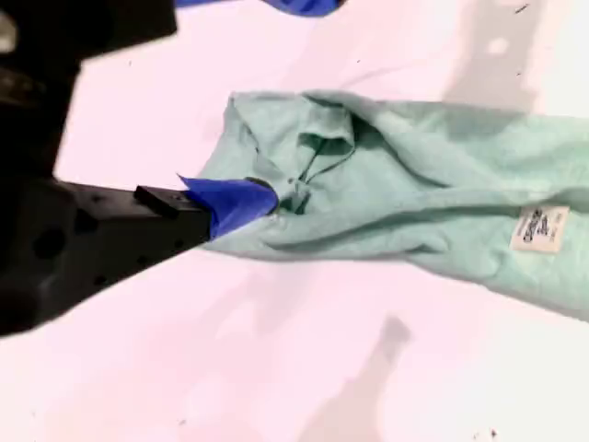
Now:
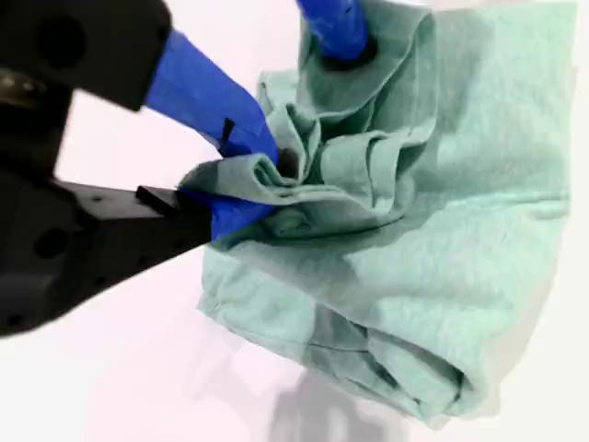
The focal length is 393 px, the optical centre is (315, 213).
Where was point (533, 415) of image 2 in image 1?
[411, 284]
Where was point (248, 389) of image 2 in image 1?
[237, 287]
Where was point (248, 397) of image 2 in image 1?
[236, 292]
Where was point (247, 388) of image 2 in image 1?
[235, 286]
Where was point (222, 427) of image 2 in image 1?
[213, 314]
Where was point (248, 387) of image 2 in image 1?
[236, 286]
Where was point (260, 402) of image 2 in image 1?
[244, 294]
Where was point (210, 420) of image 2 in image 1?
[204, 310]
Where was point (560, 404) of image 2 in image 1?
[426, 277]
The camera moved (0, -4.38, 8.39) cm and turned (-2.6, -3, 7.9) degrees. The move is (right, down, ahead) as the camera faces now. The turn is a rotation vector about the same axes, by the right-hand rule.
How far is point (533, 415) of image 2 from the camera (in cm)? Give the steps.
In image 1: (411, 284)
Lens distortion: too large to triangulate
Depth by eye ≈ 12.3 cm
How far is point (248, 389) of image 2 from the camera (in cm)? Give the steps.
In image 1: (237, 287)
Lens distortion: too large to triangulate
Depth by eye ≈ 19.3 cm
